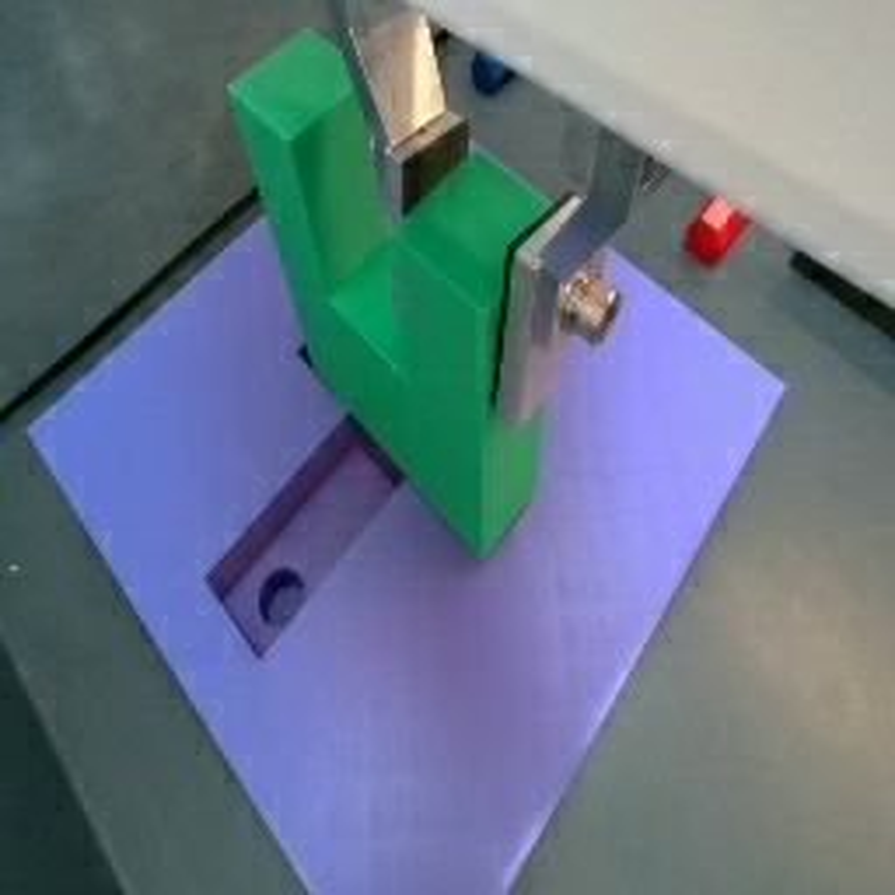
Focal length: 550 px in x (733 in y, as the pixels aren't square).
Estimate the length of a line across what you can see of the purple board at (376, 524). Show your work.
Actual size ≈ 23.9 cm
Opposite edges: (97, 369), (632, 666)
Size in the image = √((632 - 97)² + (666 - 369)²) = 612 px
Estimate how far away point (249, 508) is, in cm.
21.6
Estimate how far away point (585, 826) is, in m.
0.218
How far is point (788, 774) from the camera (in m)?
0.223
